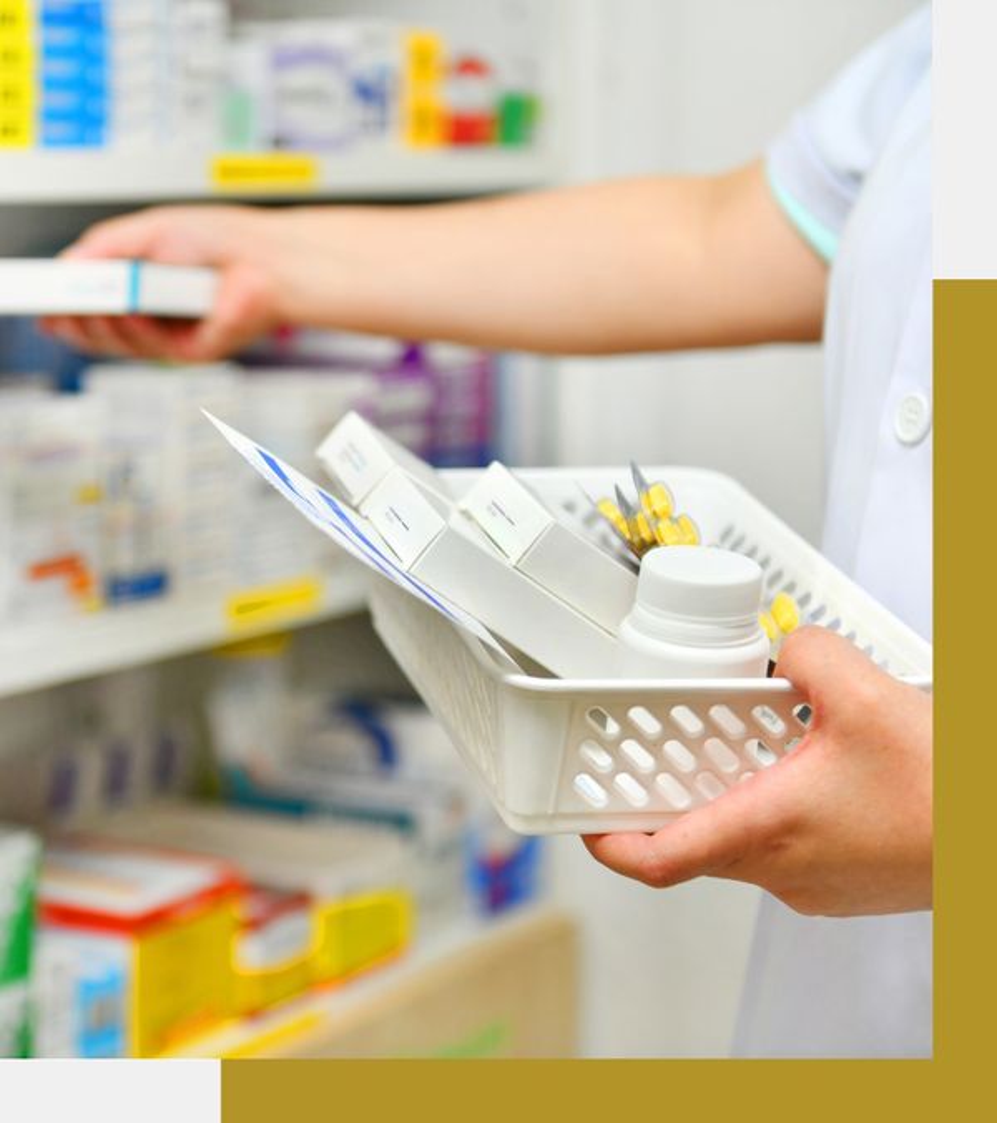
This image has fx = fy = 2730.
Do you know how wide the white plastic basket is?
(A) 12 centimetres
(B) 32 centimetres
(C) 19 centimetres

(C) 19 centimetres

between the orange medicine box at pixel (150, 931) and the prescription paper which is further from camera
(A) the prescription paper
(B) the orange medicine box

(B) the orange medicine box

